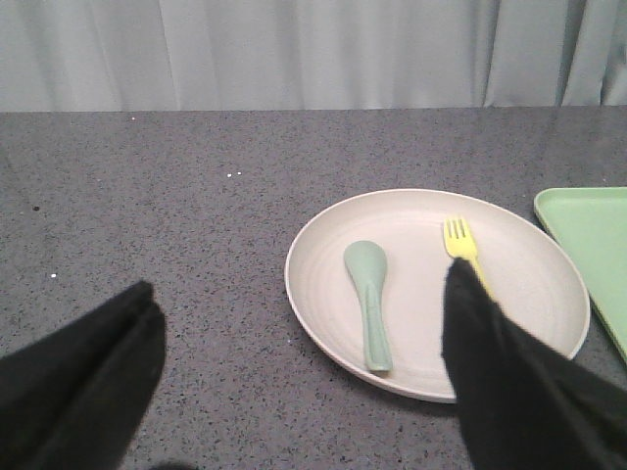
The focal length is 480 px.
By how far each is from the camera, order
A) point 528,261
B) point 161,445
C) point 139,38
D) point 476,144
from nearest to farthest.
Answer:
point 161,445, point 528,261, point 476,144, point 139,38

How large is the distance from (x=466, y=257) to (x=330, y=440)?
0.197 m

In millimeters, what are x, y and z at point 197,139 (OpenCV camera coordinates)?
(-155, -98, 636)

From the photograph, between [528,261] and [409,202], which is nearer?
[528,261]

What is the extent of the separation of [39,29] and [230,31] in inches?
10.02

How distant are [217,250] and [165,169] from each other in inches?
6.85

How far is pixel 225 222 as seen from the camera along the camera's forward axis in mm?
484

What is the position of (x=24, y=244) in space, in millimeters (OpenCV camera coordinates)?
(-277, 30, 464)

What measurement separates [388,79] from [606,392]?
0.653 meters

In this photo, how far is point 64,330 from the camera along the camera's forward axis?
8.0cm

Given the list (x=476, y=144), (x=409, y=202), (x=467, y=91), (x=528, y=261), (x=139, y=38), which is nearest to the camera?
(x=528, y=261)

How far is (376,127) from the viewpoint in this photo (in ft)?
2.143

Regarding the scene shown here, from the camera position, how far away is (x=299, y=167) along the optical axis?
1.867 ft

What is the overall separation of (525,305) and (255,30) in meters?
0.480

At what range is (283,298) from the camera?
0.398m

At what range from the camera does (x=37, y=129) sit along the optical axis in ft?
2.203

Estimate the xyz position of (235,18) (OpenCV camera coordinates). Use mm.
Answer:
(-103, -256, 633)

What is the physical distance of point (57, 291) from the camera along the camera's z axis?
41.0cm

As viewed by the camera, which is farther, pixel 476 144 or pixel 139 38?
pixel 139 38

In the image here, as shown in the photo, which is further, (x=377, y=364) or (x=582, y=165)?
(x=582, y=165)

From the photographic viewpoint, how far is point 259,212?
1.629 feet

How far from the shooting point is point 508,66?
2.168 ft

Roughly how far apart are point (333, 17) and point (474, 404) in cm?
61.9
